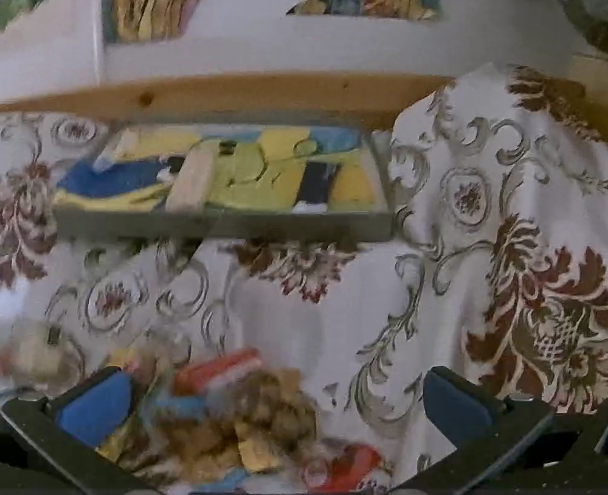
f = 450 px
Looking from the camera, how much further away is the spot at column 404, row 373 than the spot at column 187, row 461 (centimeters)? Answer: 7.0cm
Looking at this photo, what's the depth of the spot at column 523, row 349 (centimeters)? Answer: 28.3cm
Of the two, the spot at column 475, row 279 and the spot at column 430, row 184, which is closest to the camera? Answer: the spot at column 475, row 279
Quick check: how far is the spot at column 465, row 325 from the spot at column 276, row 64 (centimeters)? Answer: 49.9cm
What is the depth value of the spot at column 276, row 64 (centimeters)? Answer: 66.0cm
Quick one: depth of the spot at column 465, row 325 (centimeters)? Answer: 33.5cm
